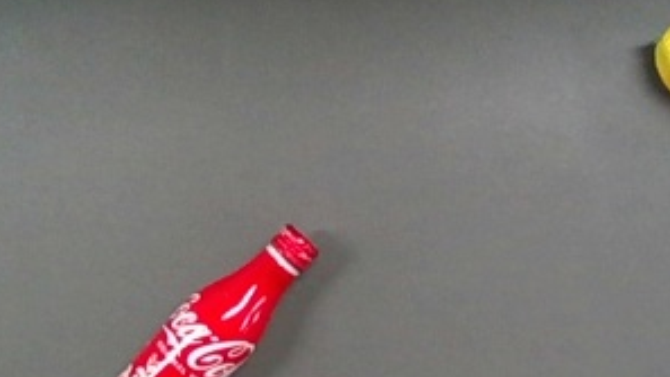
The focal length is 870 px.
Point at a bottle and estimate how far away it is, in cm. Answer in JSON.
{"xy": [210, 337], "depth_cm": 53.0}
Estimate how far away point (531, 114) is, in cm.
57.8
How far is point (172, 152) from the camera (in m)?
0.583
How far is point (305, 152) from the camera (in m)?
0.582
